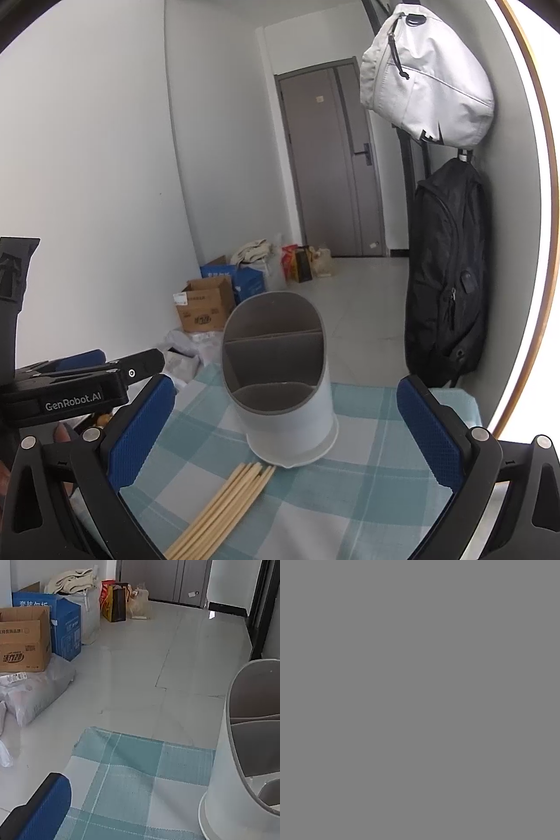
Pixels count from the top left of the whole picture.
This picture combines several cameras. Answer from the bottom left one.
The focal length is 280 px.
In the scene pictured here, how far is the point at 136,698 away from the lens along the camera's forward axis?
1.196m

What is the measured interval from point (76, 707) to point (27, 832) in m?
1.064

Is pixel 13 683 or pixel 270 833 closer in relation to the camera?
pixel 270 833

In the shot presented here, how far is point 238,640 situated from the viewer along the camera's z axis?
185.4 centimetres

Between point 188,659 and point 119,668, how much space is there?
0.405 metres

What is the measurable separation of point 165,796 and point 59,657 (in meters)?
1.058

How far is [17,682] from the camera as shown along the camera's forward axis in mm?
1013

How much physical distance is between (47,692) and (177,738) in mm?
539

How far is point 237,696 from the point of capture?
0.215 m

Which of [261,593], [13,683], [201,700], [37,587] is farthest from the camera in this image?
[261,593]

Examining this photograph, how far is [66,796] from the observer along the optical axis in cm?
10.5

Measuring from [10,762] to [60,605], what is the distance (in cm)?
81.7

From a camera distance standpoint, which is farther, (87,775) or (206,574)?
(206,574)

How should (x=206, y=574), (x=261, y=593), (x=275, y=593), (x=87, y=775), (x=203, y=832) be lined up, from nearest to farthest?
(x=203, y=832) < (x=87, y=775) < (x=275, y=593) < (x=261, y=593) < (x=206, y=574)

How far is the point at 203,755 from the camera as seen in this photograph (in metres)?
0.368

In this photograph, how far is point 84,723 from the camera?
1.042 m

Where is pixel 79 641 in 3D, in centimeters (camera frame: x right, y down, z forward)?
(-32.9, -31.2, 145.0)

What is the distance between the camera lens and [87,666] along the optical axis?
1383mm

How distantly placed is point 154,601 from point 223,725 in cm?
238.7

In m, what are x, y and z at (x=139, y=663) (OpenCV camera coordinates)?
(-0.004, -0.193, 1.452)

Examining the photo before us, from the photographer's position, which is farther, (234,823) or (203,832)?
(203,832)

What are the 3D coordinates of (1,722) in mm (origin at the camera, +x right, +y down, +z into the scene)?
(-533, 81, 965)

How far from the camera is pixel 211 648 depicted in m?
1.687
